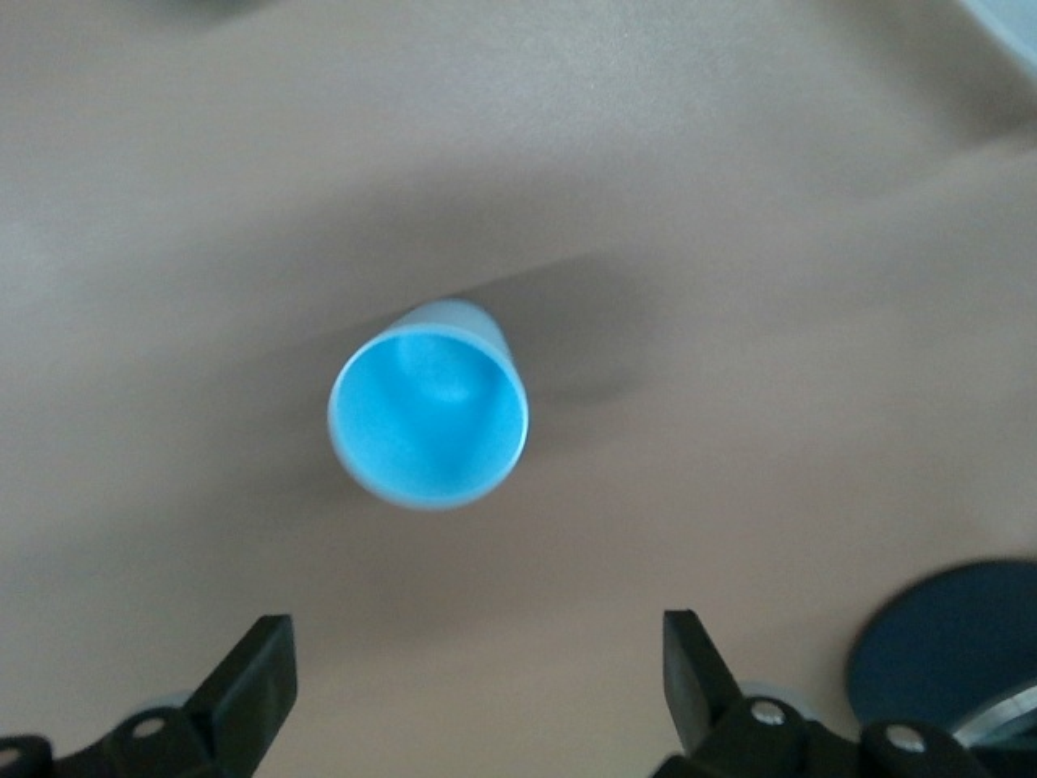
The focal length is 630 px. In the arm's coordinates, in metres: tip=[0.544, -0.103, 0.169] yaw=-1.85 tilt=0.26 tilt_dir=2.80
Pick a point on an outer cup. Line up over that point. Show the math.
Outer cup: pixel (426, 406)
Going straight down, the gripper lands at: (503, 385)
Offset right in the image ≈ -0.039 m
Offset up in the image ≈ -0.011 m
Image right, in the arm's axes = (cos(yaw), sin(yaw)) = (cos(-1.85), sin(-1.85)) = (-0.276, -0.961)
Image up, in the arm's axes = (-sin(yaw), cos(yaw)) = (0.961, -0.276)
Move = offset right · image right + offset up · image up = -0.039 · (-0.276, -0.961) + (-0.011) · (0.961, -0.276) = (0.000, 0.041) m
Target = tip + move = (0.544, -0.103) + (0.000, 0.041) = (0.544, -0.062) m
Length of the move = √(0.000² + 0.041²) = 0.041 m
Lined up to begin with (within 0.02 m)? 0.041 ≥ 0.02, so no
